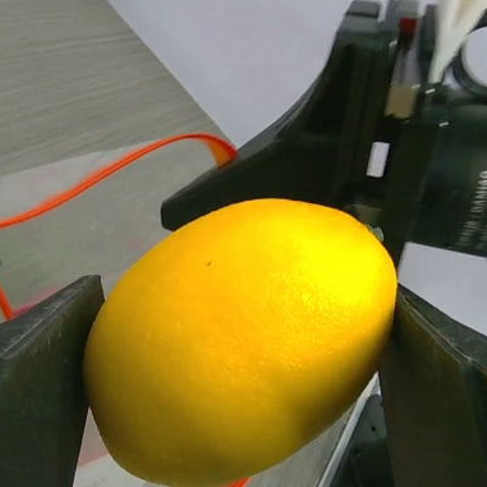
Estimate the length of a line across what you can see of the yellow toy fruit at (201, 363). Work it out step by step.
Real span ≈ 7.9 cm
Edge pixels: (100, 431), (381, 244)
Span in the image = sqrt((381 - 100)^2 + (431 - 244)^2) = 338 px
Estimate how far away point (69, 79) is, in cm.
59.2
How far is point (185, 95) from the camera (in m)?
0.724
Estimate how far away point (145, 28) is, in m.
0.783
